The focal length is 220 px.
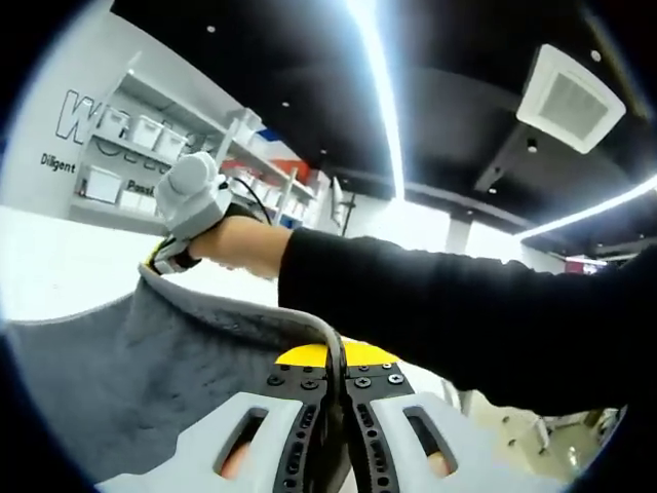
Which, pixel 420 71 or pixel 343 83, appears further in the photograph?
pixel 343 83

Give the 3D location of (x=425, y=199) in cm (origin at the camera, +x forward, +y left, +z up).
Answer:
(497.8, -231.5, 115.4)

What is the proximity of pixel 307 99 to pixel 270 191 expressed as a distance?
1.502m

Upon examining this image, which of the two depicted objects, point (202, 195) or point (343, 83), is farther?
point (343, 83)

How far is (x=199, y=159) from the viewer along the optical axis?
15.0 cm

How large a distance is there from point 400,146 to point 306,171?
2.385 m

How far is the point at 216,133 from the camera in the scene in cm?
202.1

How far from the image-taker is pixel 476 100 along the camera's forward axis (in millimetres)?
1539

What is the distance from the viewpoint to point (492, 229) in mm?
4492

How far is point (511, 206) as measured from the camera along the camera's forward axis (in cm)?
341.0

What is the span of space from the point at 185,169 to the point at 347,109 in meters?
3.031

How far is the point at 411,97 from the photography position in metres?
2.004

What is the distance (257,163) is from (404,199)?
3.795 m

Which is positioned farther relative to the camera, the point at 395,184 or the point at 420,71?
the point at 395,184

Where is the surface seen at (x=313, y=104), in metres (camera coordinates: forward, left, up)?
(2.567, 0.259, 1.977)

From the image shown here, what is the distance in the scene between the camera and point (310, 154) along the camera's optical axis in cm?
432.7

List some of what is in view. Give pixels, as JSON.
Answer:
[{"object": "black sleeve", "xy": [462, 308]}, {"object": "grey towel", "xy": [133, 359]}]

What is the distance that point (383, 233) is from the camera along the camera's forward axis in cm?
554.9
